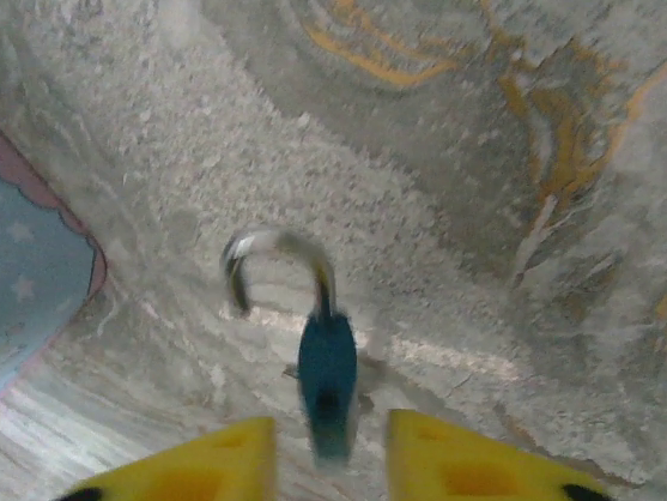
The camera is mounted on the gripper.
Which one's further back, pixel (286,474) or pixel (238,187)? -> pixel (286,474)
Which one's further back, pixel (373,459) or pixel (175,34)? -> pixel (373,459)
Which one's further back, pixel (516,66) or pixel (104,181)? -> pixel (104,181)
Looking at this photo, what's the depth of pixel (218,151) (cm)? Digits only. -> 12.4
I'd like to know the distance between pixel (516,66) and pixel (104,181). I need it in cm. Digits only. -> 11.7
